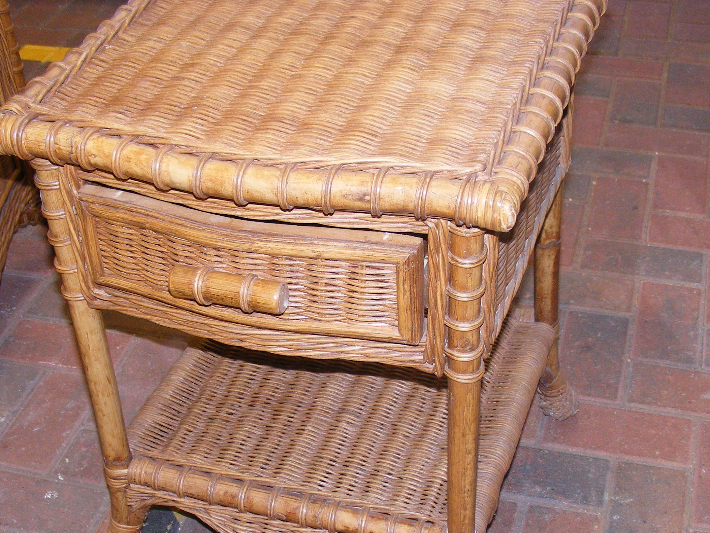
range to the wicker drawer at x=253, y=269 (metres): 1.57
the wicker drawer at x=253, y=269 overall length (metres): 0.36
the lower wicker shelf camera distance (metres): 1.88
